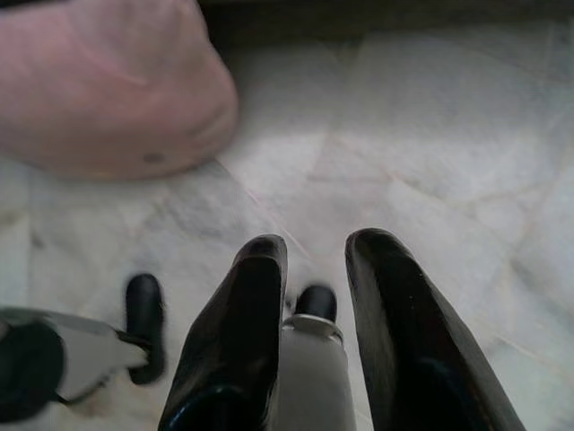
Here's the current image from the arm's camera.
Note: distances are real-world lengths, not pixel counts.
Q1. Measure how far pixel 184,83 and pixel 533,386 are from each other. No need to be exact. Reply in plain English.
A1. As the crow flies, pixel 184,83 to pixel 533,386 is 720 mm.

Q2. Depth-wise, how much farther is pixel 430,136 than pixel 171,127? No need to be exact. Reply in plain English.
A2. The offset in depth of pixel 430,136 relative to pixel 171,127 is 184 mm.

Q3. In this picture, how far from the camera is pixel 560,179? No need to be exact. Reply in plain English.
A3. The camera sees pixel 560,179 at a depth of 637 mm.

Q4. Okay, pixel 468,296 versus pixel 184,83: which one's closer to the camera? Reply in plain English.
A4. In the depth comparison of pixel 468,296 and pixel 184,83, the closer one is pixel 184,83.

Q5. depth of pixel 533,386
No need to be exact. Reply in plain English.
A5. The distance between the lens and pixel 533,386 is 607 mm.

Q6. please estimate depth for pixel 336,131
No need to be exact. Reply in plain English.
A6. Pixel 336,131 sits 669 mm from the camera.

